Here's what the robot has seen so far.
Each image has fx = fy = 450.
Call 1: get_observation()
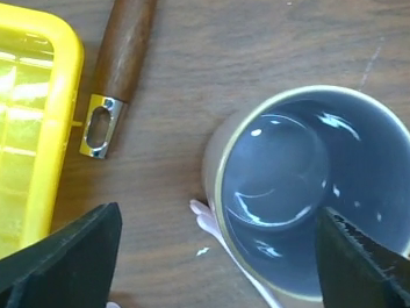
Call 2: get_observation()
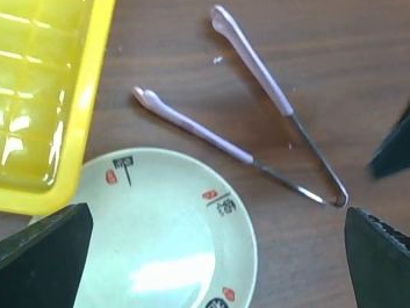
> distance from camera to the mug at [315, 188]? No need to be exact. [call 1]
It's roughly 282 mm from the lens.
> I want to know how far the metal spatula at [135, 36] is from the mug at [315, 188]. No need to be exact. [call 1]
My estimate is 143 mm.
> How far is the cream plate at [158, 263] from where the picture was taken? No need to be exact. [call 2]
Depth: 315 mm.
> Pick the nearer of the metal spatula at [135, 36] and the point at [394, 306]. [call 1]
It's the point at [394, 306].
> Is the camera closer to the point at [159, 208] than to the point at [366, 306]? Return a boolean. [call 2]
False
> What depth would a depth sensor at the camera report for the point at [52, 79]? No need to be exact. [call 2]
315 mm or so.
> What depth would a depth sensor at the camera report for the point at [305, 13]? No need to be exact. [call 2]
The point at [305, 13] sits about 371 mm away.
